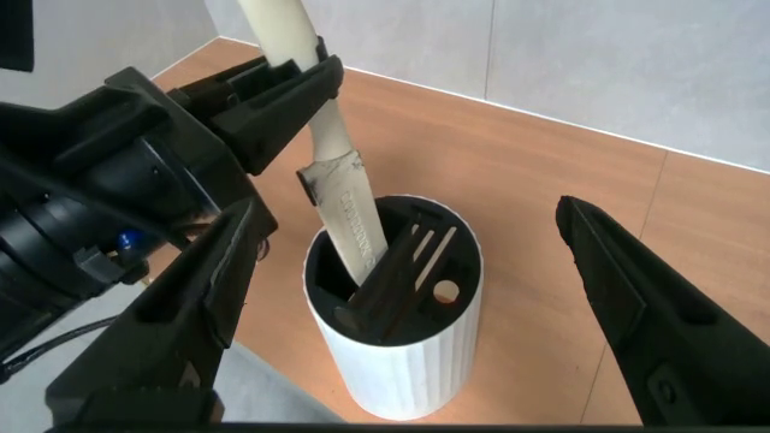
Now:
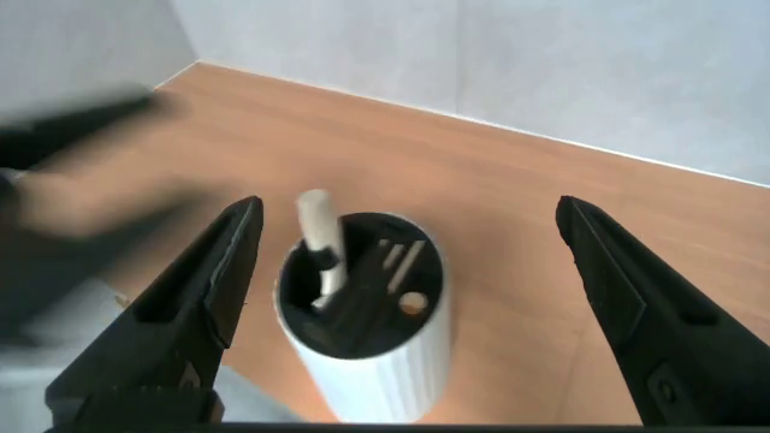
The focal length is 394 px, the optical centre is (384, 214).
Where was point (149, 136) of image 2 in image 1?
hidden
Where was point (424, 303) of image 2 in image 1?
[456, 293]
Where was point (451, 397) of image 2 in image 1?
[472, 388]
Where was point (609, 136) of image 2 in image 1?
[644, 126]
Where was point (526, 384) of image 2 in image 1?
[550, 378]
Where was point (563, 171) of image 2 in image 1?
[593, 161]
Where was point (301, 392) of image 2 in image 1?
[320, 376]
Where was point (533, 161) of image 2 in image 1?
[562, 150]
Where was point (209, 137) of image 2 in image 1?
hidden
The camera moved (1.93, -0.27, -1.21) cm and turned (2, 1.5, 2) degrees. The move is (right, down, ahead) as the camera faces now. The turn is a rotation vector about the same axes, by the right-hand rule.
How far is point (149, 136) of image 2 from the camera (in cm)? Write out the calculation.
In image 1: hidden, so can't triangulate
Estimated depth ≈ 93.9 cm
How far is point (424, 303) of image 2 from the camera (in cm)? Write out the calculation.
In image 1: (456, 293)
Lens distortion: small
Without the rotation = (456, 293) rotated by (-2, -1.5, -2) degrees = (449, 305)
Shift in x = 449 - 424 = 25 px
Pixels from centre = 449 - 384 = 65 px
Depth = (focal length * move right - pixels from centre * move ahead) / shift = (394 * 1.93 - 65 * (-1.21)) / 25 = (760.42 - (-78.65)) / 25 = 839.07 / 25 = 33.6 cm
